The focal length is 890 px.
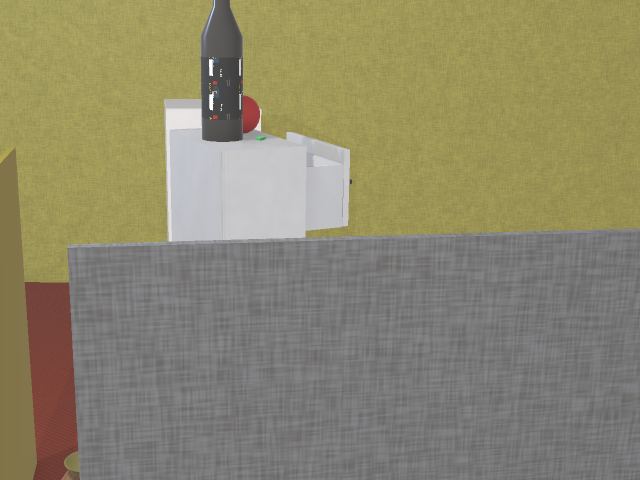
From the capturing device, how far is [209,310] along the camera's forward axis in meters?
1.321

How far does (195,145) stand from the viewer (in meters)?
1.616

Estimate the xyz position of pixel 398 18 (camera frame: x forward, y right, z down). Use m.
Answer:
(5.076, 0.449, -1.267)

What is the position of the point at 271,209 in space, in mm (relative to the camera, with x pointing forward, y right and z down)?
(1574, -86, -54)

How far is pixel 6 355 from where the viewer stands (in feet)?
8.855

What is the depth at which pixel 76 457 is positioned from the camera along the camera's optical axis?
175.7cm

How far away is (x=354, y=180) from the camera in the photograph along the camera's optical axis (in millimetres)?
5309

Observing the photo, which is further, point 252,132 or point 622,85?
point 622,85

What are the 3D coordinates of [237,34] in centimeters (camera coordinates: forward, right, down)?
(158.0, -14.7, -36.6)

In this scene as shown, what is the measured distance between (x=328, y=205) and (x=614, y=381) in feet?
1.925

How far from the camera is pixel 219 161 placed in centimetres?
151.4

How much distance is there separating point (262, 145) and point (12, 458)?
5.515ft

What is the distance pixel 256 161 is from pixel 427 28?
12.422 feet

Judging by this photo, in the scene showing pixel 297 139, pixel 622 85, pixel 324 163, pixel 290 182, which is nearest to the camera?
pixel 290 182

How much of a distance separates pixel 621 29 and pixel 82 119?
3.169m

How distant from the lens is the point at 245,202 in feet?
5.080

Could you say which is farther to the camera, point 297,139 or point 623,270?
point 297,139

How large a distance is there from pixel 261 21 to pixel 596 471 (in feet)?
13.067

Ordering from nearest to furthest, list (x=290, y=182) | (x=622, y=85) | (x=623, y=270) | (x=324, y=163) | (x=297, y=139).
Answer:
(x=623, y=270)
(x=290, y=182)
(x=324, y=163)
(x=297, y=139)
(x=622, y=85)

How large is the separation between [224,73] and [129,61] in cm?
370.7

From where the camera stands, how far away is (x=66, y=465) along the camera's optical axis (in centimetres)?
171.0

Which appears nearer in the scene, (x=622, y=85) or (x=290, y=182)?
(x=290, y=182)

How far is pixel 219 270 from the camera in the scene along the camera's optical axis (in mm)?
1308
